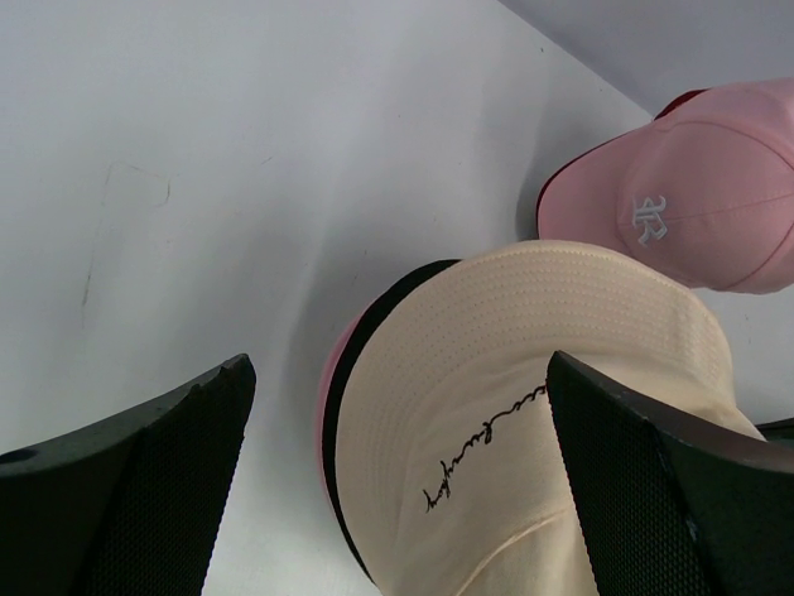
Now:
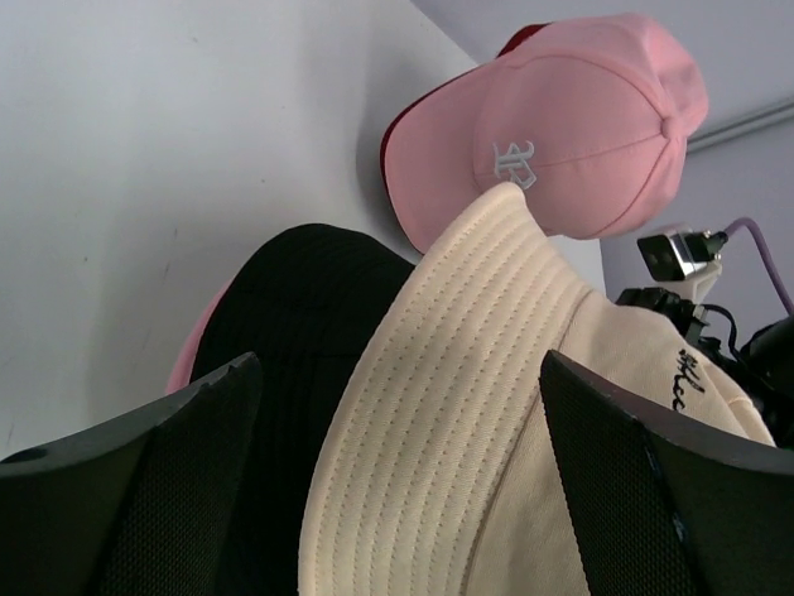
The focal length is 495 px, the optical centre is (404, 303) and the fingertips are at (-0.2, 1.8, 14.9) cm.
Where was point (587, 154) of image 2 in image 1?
[715, 210]
